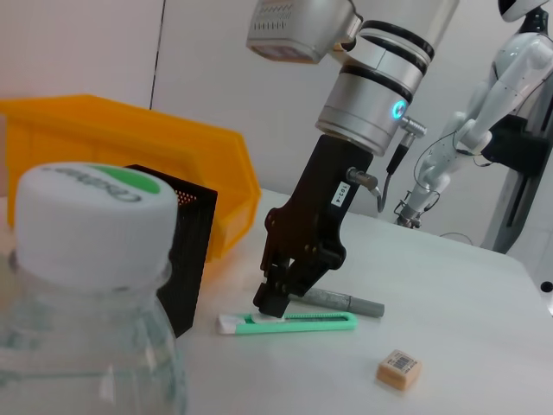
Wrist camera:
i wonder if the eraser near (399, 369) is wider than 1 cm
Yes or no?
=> Yes
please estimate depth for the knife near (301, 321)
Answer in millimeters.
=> 428 mm
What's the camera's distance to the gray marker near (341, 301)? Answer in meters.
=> 0.474 m
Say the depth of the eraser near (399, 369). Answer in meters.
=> 0.379 m
